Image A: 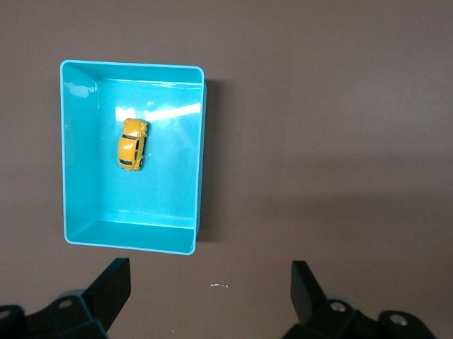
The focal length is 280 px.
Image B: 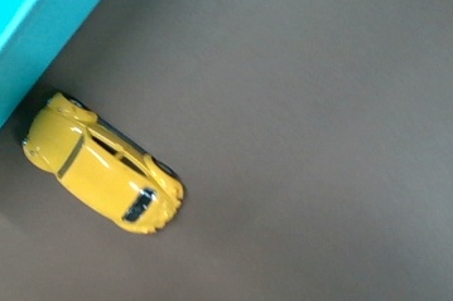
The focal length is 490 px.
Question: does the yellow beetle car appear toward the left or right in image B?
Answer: left

